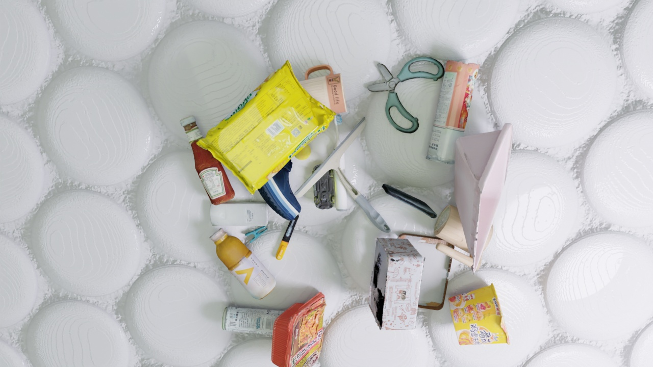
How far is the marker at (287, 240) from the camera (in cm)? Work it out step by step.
Opposite edges: (297, 215), (278, 260)
Physical span parallel to the image plane ≈ 11.5 cm
Span in pixels = √((297 - 278)² + (260 - 215)²) = 49 px
Focal length ≈ 470 px
Distance from the camera = focal length · physical span / span in pixels = 470 · 11.5 / 49 = 110.3 cm
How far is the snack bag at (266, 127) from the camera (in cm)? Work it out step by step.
Opposite edges: (225, 167), (307, 92)
Physical span parallel to the image plane ≈ 22.2 cm
Span in pixels = √((307 - 225)² + (167 - 92)²) = 111 px
Distance from the camera = focal length · physical span / span in pixels = 470 · 22.2 / 111 = 94.0 cm
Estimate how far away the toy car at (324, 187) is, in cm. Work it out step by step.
Opposite edges: (327, 171), (329, 208)
Physical span parallel to the image plane ≈ 8.6 cm
Span in pixels = √((329 - 327)² + (208 - 171)²) = 37 px
Distance from the camera = focal length · physical span / span in pixels = 470 · 8.6 / 37 = 109.2 cm
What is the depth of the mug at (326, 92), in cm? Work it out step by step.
Opposite edges: (300, 81), (345, 112)
Physical span parallel to the image plane ≈ 11.9 cm
Span in pixels = √((345 - 300)² + (112 - 81)²) = 55 px
Distance from the camera = focal length · physical span / span in pixels = 470 · 11.9 / 55 = 101.7 cm
